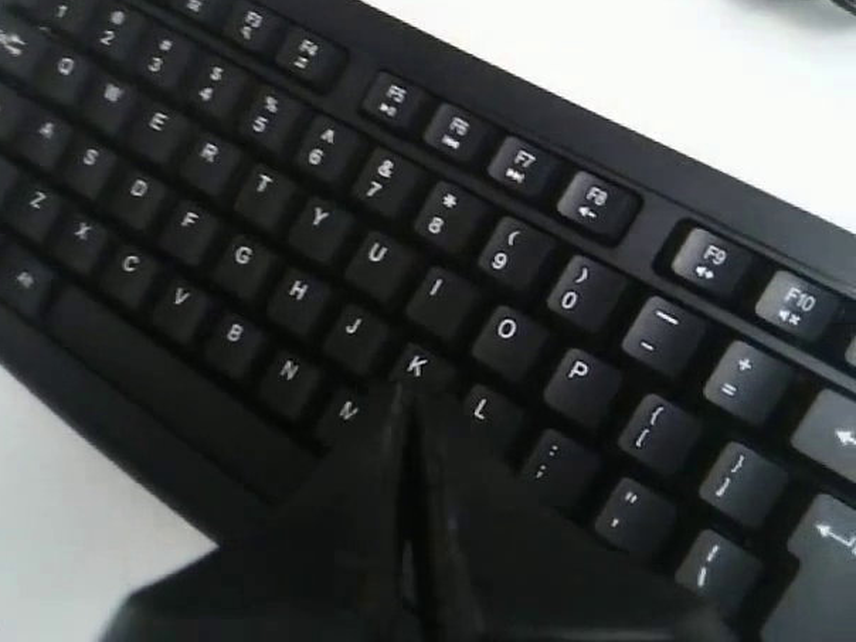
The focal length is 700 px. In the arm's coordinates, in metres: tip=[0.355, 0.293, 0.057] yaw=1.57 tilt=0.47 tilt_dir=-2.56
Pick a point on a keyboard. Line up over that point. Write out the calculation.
Keyboard: at (243, 201)
Spot straight below the gripper: (460, 420)
Gap right in the image ≈ -0.062 m
Gap up in the image ≈ 0.055 m
Image right, in the arm's axes = (cos(yaw), sin(yaw)) = (cos(1.57), sin(1.57)) = (0.001, 1.000)
Image up, in the arm's axes = (-sin(yaw), cos(yaw)) = (-1.000, 0.001)
Move = gap right × image right + gap up × image up = -0.062 × (0.001, 1.000) + 0.055 × (-1.000, 0.001) = (-0.055, -0.062) m
Goal = tip + move = (0.355, 0.293) + (-0.055, -0.062) = (0.300, 0.231) m
Length of the move = √((-0.055)² + (-0.062)²) = 0.083 m
Already lined up (within 0.02 m)? 0.083 ≥ 0.02, so no
